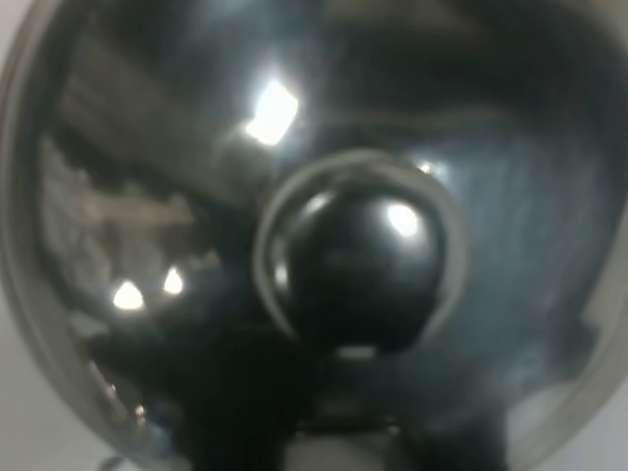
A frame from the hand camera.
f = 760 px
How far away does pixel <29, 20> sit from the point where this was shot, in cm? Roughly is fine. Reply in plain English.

Pixel <29, 20> sits about 18 centimetres away.

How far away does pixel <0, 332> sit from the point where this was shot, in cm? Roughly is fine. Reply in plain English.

Pixel <0, 332> sits about 23 centimetres away.

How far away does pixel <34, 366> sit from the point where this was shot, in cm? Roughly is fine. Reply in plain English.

Pixel <34, 366> sits about 25 centimetres away.

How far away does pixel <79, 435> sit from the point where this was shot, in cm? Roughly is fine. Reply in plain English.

Pixel <79, 435> sits about 28 centimetres away.

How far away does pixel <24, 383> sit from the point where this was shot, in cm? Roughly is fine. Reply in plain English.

Pixel <24, 383> sits about 25 centimetres away.

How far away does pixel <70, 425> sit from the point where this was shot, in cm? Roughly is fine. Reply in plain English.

Pixel <70, 425> sits about 27 centimetres away.

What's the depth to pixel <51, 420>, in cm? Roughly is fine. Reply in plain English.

About 26 centimetres.

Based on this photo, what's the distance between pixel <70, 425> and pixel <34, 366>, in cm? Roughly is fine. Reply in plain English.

They're about 3 centimetres apart.

